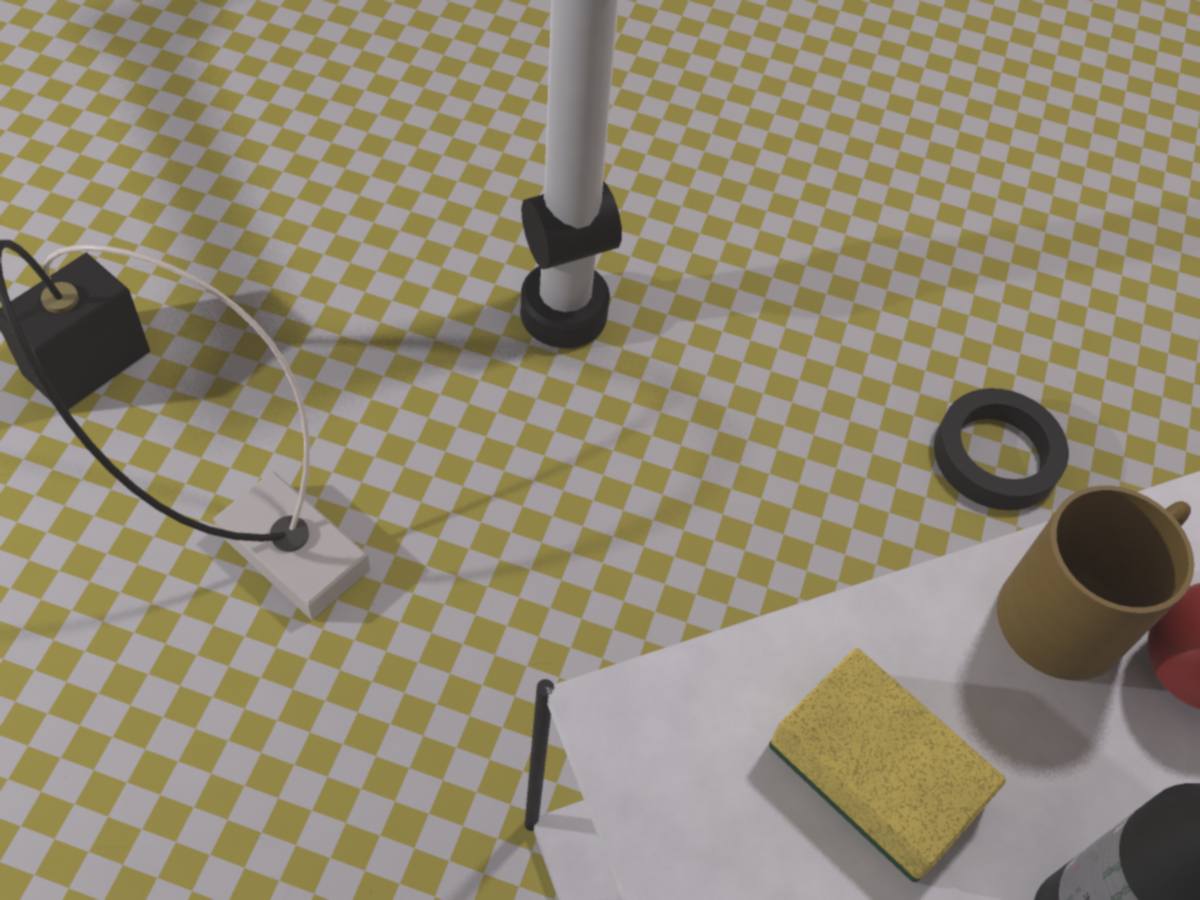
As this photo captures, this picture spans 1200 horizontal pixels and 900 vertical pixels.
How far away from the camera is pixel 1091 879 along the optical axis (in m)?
0.635

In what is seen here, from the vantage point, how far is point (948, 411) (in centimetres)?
115.9

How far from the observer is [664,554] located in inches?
42.96

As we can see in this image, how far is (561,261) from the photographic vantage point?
109.9 cm

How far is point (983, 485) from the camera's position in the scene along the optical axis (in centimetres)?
112.1

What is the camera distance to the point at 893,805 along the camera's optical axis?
2.293 ft

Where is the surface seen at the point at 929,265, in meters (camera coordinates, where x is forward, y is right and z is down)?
(1.279, 0.312, -0.175)

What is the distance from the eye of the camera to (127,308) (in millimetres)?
1100

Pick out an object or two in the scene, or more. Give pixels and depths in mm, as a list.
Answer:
- mug (1110,564): 796 mm

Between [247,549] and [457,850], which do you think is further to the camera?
[247,549]

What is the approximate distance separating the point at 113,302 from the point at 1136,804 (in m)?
0.826

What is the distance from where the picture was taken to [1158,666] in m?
0.756

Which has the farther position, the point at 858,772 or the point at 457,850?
the point at 457,850

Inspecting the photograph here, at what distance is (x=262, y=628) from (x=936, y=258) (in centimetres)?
70.6

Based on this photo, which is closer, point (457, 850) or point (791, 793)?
point (791, 793)

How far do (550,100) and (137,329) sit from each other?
1.330 feet

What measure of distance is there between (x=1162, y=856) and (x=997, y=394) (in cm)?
64.5

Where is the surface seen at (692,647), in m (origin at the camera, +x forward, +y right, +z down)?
(0.773, 0.053, 0.113)
